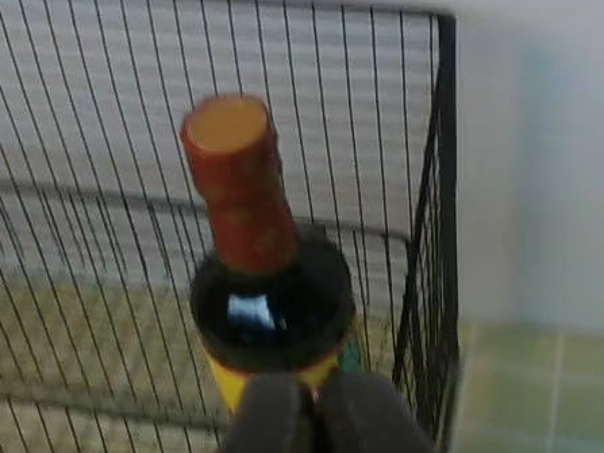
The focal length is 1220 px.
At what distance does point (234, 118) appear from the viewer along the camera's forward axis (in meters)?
0.406

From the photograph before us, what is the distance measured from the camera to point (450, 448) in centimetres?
66.7

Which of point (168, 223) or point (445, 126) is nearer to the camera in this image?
point (445, 126)

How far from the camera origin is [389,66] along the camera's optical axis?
57.5 centimetres

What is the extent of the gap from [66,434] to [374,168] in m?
0.235

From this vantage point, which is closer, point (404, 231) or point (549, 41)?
point (549, 41)

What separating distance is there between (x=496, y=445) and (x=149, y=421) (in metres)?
0.190

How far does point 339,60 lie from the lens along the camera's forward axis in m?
0.579

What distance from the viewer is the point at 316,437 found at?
0.102 metres

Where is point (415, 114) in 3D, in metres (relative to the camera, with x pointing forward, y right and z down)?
(0.596, 0.055, -0.055)

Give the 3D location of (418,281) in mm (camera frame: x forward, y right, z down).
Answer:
(564, 53, 25)

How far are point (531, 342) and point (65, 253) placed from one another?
0.930 feet

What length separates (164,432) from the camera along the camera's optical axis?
691 millimetres

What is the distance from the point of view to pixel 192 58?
1.971ft

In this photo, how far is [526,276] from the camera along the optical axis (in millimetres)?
685

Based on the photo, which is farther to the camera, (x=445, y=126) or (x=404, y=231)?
(x=404, y=231)

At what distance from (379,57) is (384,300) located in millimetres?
184

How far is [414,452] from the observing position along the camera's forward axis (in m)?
0.099

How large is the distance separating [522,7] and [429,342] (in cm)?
17.1

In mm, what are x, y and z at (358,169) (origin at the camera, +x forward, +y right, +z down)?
(638, 30, -30)

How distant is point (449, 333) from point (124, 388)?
7.52 inches
